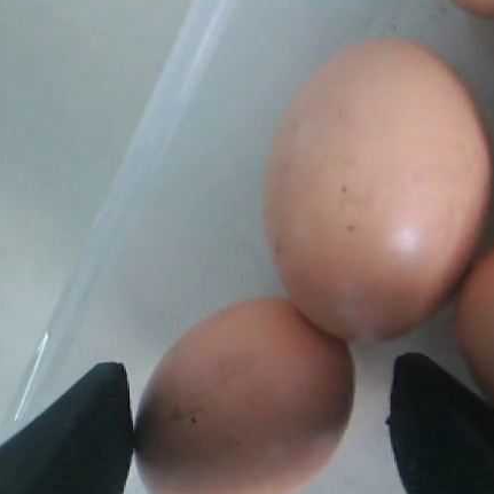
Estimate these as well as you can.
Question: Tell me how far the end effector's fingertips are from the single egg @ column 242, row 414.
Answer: 19 mm.

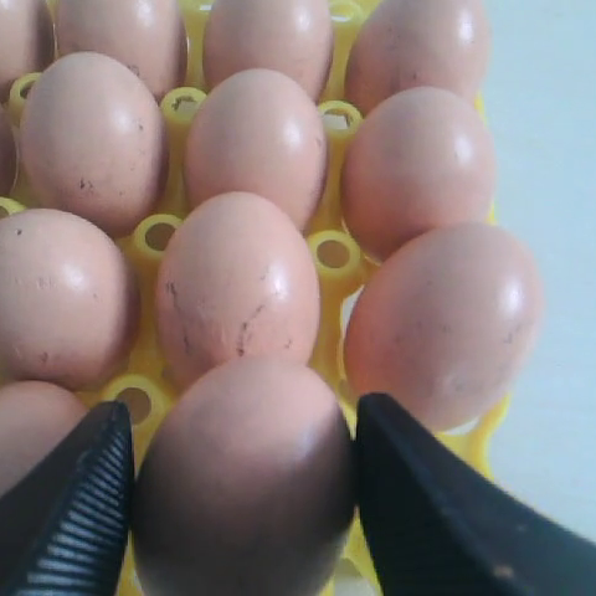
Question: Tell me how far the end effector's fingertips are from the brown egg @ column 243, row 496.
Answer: 23 mm.

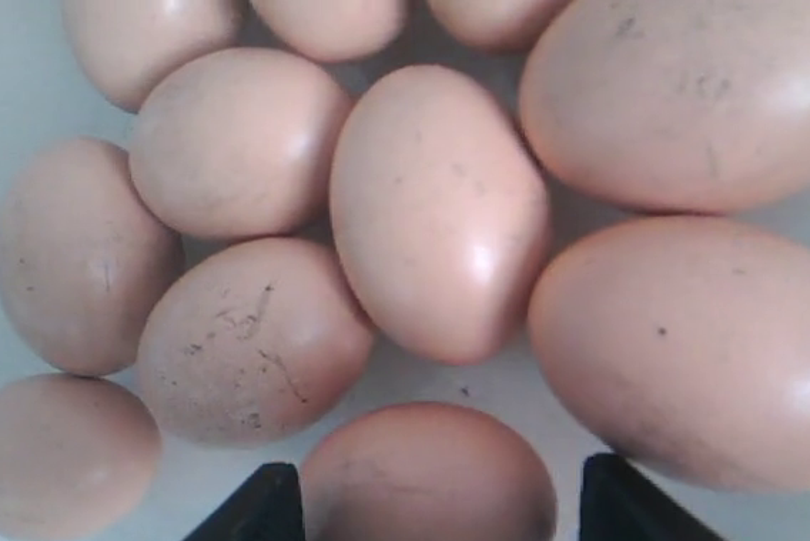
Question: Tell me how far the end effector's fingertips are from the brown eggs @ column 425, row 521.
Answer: 9 mm.

